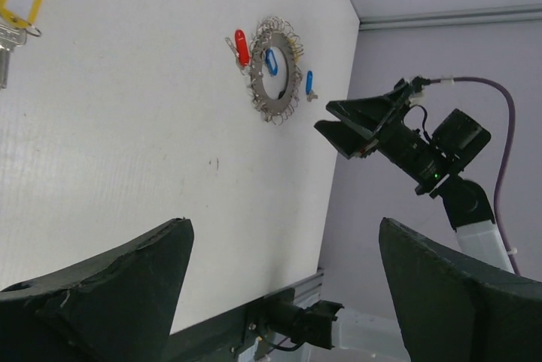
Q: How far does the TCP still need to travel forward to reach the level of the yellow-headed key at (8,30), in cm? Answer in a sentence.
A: Counting only the direction the gripper points, the yellow-headed key at (8,30) is ahead of the jaw tips by 15.5 cm.
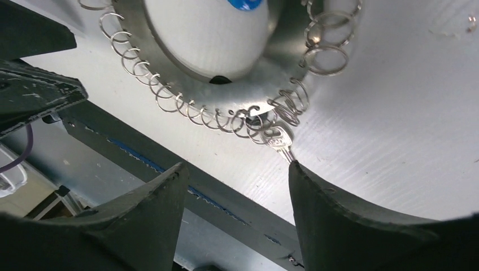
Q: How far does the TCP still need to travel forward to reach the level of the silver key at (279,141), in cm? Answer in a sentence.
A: Counting only the direction the gripper points, the silver key at (279,141) is ahead of the jaw tips by 3.2 cm.
